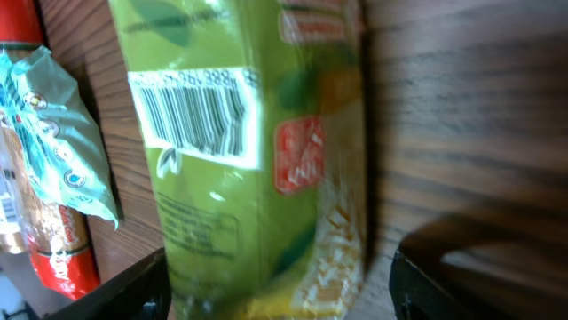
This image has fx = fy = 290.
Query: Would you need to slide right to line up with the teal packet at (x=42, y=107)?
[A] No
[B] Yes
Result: A
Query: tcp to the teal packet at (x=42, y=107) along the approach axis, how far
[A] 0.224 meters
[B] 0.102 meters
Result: B
